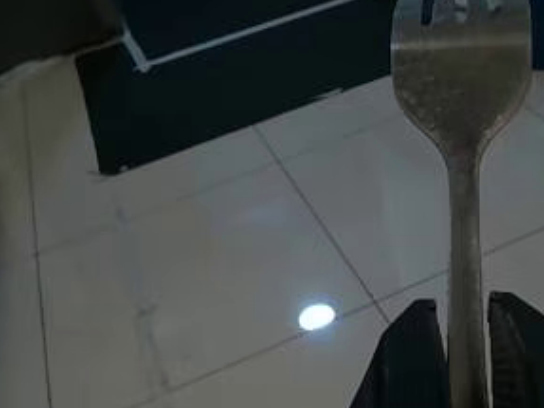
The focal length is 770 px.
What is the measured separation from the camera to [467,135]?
0.134m

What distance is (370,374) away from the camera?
0.086 meters

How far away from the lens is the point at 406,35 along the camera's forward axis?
142 millimetres

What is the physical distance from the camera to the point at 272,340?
4.058ft

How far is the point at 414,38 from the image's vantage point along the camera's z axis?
5.53 inches

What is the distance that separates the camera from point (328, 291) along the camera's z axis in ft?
4.247

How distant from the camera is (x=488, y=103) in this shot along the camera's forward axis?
0.434 ft

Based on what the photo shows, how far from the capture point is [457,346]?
94 mm
